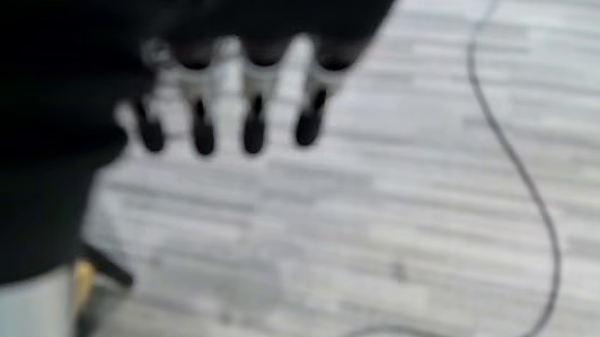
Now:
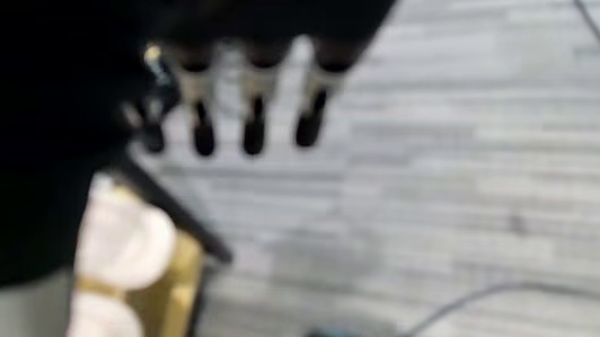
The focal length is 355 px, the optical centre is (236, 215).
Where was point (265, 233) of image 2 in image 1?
[170, 258]
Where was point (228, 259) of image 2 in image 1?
[128, 283]
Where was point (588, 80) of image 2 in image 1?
[472, 148]
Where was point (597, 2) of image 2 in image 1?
[489, 80]
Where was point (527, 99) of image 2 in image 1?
[420, 158]
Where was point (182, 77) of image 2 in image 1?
on the gripper
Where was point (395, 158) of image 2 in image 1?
[302, 197]
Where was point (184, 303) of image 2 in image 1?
hidden
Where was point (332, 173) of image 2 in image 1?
[243, 204]
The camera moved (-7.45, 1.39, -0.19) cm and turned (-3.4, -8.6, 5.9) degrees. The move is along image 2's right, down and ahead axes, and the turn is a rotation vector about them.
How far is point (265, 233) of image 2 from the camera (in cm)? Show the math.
In image 1: (170, 258)
Lens distortion: small
With the camera's turn undone = (170, 258) rotated by (3.4, 8.6, -5.9) degrees = (228, 240)
Parallax in x = 228 - 265 = -37 px
Pixels from centre = 228 - 236 = -8 px
Depth = (focal length * move right - pixels from centre * move ahead) / parallax = (355 * (-7.45) - (-8) * (-0.19)) / (-37) = (-2644.75 - 1.52) / (-37) = -2646.27 / (-37) = 71.5 cm
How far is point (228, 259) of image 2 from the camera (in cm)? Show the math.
In image 1: (128, 283)
Lens distortion: small
With the camera's turn undone = (128, 283) rotated by (3.4, 8.6, -5.9) degrees = (191, 267)
Parallax in x = 191 - 228 = -37 px
Pixels from centre = 191 - 236 = -45 px
Depth = (focal length * move right - pixels from centre * move ahead) / parallax = (355 * (-7.45) - (-45) * (-0.19)) / (-37) = (-2644.75 - 8.55) / (-37) = -2653.3 / (-37) = 71.7 cm
